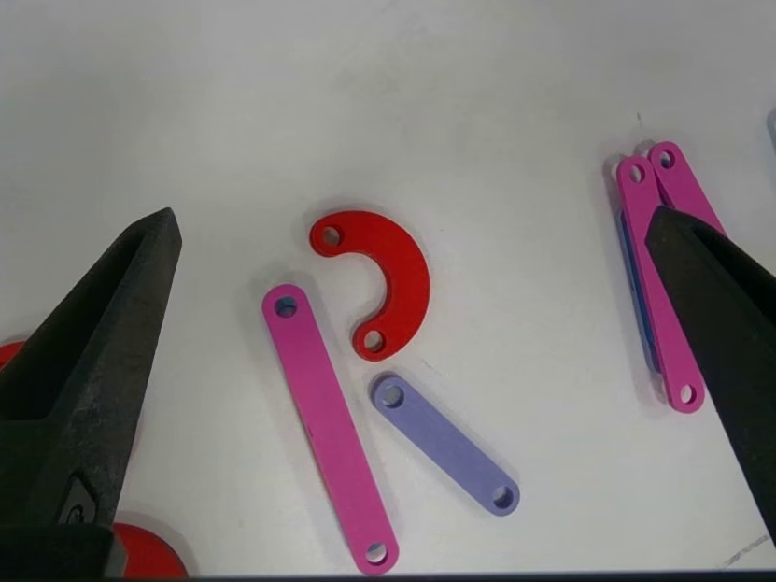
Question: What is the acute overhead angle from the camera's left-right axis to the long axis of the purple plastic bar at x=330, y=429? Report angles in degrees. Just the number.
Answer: 69

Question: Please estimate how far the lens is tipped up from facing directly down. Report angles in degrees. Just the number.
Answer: 14

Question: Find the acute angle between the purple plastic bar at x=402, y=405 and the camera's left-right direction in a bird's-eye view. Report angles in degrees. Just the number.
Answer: 43

